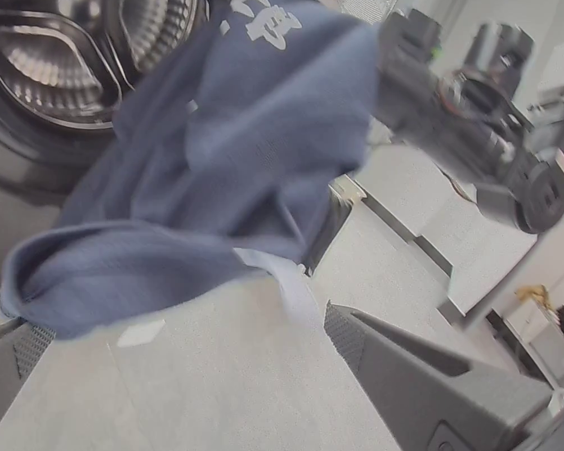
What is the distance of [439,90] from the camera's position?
18.7cm

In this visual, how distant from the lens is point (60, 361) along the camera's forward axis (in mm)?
367

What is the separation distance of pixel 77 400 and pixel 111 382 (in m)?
0.07

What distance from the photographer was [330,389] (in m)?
0.74

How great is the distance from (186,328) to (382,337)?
1.930ft

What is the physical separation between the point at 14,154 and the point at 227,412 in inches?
22.10

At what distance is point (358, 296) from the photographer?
121.5 centimetres

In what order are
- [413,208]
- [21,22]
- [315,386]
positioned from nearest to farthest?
[21,22] < [315,386] < [413,208]

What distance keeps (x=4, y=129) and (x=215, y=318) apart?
584 millimetres

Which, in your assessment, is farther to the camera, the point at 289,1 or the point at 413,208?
the point at 413,208

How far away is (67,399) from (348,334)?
0.47m

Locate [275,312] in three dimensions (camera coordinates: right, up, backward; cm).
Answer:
(-1.1, -24.1, -83.2)

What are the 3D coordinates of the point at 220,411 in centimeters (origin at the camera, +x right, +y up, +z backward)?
(-9.2, -35.5, -51.3)

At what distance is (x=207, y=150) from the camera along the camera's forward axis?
5.18 inches

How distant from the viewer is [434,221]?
91.91 inches

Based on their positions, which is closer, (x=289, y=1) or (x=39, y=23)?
(x=289, y=1)

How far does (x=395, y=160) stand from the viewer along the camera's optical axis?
2369mm

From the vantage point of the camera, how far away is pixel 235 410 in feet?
1.76

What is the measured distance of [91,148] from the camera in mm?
308

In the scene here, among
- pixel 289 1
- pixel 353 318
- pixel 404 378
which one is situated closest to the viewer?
pixel 404 378

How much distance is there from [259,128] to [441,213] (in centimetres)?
249.9

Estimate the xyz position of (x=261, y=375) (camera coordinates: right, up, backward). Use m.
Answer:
(-0.029, -0.334, -0.638)
